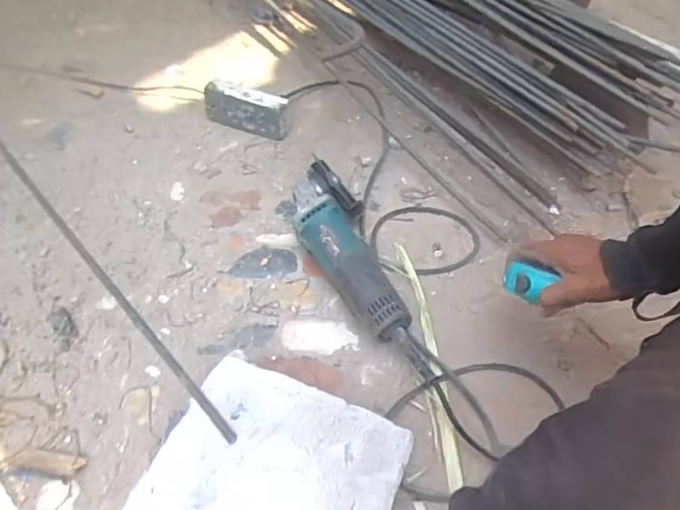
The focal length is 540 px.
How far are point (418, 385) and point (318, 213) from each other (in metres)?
0.24

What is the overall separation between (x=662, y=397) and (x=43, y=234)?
2.477 feet

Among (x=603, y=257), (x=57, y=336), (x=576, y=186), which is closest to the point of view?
(x=603, y=257)

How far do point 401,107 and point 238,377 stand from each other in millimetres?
565

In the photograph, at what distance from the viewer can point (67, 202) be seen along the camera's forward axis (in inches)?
30.85

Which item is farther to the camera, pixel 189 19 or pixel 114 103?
pixel 189 19

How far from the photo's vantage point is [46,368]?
630 millimetres

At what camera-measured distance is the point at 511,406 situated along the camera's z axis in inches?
23.96

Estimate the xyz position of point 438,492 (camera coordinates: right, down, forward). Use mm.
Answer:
(99, 239, 548)

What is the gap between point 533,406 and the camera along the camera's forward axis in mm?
609

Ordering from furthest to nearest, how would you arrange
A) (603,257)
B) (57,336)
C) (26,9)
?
(26,9), (57,336), (603,257)

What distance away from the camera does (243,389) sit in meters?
0.51

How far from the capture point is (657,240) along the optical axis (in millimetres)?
497

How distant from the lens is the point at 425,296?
690 millimetres

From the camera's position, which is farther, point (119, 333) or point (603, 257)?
point (119, 333)

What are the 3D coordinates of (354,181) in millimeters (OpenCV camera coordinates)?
(21, -109, 799)

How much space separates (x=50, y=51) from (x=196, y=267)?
0.64 meters

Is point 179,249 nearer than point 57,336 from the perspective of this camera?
No

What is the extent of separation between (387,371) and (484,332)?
0.13 metres

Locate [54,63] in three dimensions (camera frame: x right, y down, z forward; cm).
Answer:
(-54.5, -36.6, 104.5)

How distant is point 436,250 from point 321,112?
1.093 feet

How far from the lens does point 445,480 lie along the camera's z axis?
55.4cm

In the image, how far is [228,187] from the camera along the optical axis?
0.80 m
